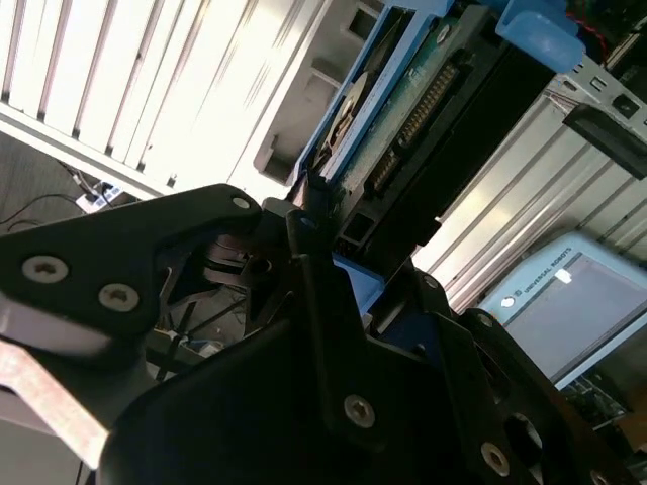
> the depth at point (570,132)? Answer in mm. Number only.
457
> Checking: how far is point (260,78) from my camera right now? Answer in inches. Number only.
17.2
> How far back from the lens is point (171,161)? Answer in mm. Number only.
490
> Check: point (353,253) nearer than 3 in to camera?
nope
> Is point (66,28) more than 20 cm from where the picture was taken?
yep
